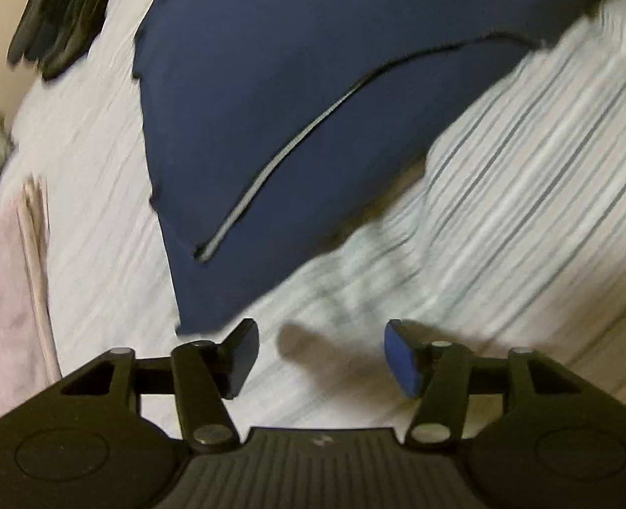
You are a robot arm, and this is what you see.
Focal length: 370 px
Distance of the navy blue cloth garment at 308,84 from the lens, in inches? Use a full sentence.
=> In camera coordinates, the navy blue cloth garment at 308,84 has a depth of 7.6 in.
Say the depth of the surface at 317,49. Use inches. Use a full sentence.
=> From the viewpoint of this photo, the surface at 317,49 is 7.5 in away.
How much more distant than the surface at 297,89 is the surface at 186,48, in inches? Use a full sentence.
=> The depth gap between the surface at 297,89 and the farther surface at 186,48 is 3.1 in.
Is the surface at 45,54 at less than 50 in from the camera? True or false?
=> True
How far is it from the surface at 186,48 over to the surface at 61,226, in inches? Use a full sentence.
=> The actual distance between the surface at 186,48 and the surface at 61,226 is close to 13.5 in.
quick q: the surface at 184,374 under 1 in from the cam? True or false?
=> False
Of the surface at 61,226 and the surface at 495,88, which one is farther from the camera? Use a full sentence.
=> Between the surface at 61,226 and the surface at 495,88, the one that lies farther from the camera is the surface at 61,226.
